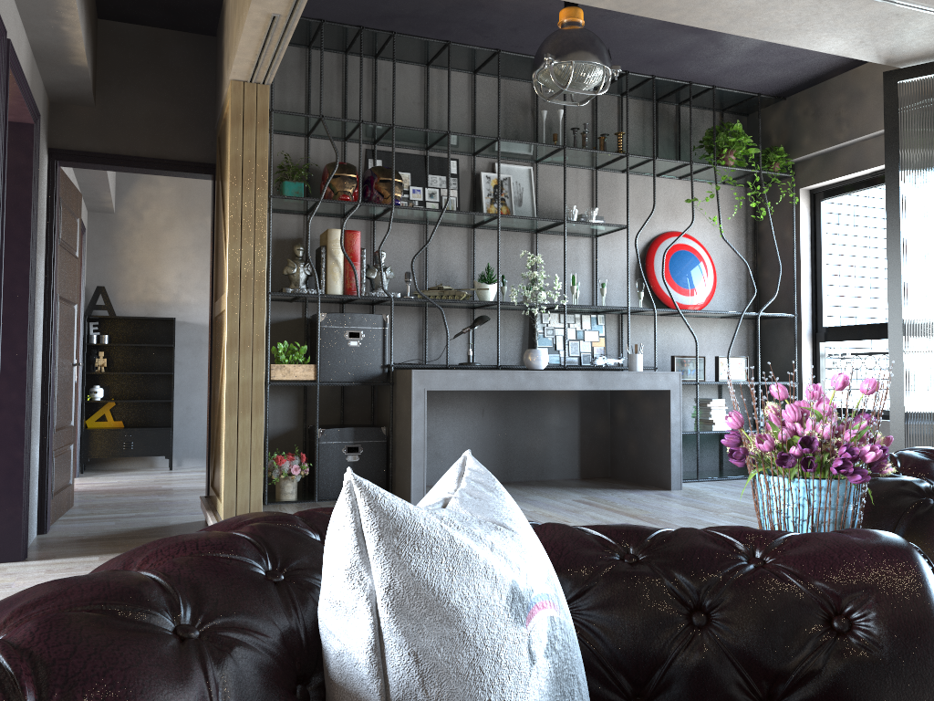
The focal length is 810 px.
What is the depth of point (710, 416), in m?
6.80
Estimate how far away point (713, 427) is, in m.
6.79
